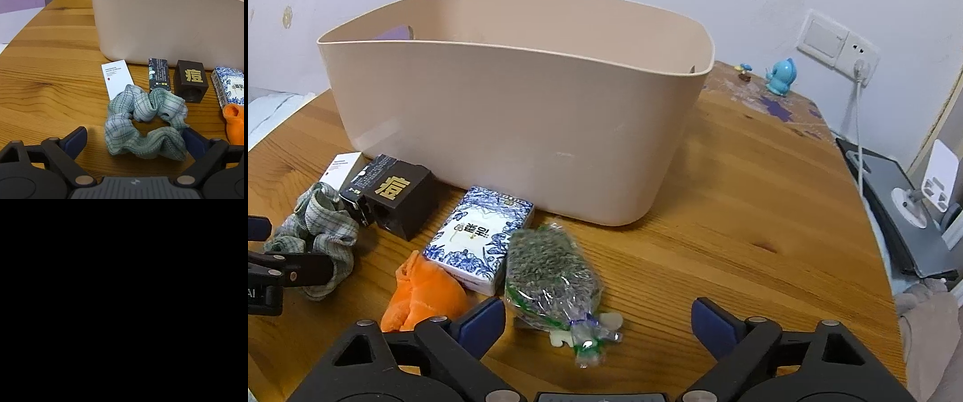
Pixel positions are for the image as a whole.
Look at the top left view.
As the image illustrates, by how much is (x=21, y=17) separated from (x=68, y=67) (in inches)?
23.32

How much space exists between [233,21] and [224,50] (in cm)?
4.5

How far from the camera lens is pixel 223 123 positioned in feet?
0.584

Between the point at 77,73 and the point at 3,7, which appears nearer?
the point at 77,73

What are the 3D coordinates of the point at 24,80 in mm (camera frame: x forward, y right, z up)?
(219, -140, 25)

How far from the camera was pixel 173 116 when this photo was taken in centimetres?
14.4

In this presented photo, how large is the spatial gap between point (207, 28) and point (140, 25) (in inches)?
2.89

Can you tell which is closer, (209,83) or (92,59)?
(209,83)

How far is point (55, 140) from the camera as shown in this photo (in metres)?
0.105

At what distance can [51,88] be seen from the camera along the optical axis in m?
0.210

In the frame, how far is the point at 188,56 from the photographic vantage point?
20.0 cm

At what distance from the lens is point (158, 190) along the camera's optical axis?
0.183 feet

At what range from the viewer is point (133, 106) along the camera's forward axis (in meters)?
0.159

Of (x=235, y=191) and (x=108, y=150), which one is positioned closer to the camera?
(x=235, y=191)

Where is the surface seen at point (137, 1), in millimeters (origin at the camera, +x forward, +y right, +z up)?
(146, 13, 92)

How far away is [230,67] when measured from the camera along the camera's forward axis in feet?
0.678

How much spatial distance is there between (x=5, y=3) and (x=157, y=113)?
0.796 m
